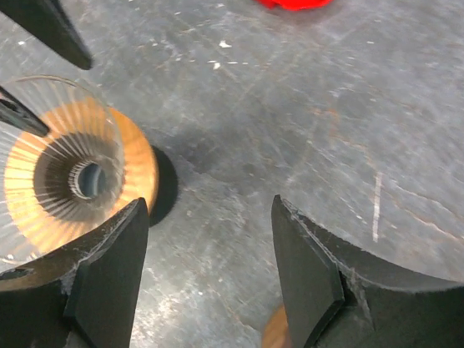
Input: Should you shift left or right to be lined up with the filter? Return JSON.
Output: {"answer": "left"}
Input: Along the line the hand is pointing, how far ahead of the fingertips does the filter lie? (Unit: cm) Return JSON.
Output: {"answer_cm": 5.3}
